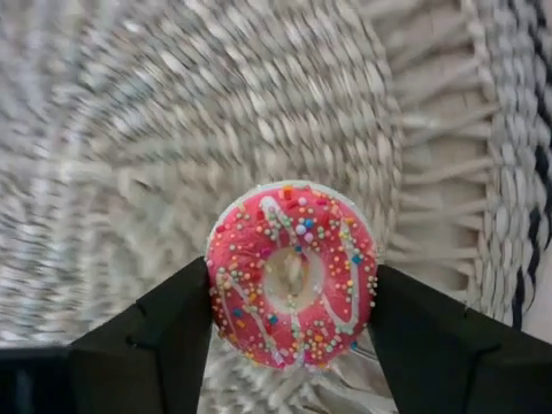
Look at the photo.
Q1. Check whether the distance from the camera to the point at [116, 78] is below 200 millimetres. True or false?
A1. true

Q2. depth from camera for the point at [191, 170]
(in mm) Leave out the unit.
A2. 136

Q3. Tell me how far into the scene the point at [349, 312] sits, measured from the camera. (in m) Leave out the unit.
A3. 0.092

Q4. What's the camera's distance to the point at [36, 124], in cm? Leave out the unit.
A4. 13.2

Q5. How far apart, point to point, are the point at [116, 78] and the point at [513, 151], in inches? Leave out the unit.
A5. 5.8

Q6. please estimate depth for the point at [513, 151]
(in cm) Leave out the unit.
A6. 14.1

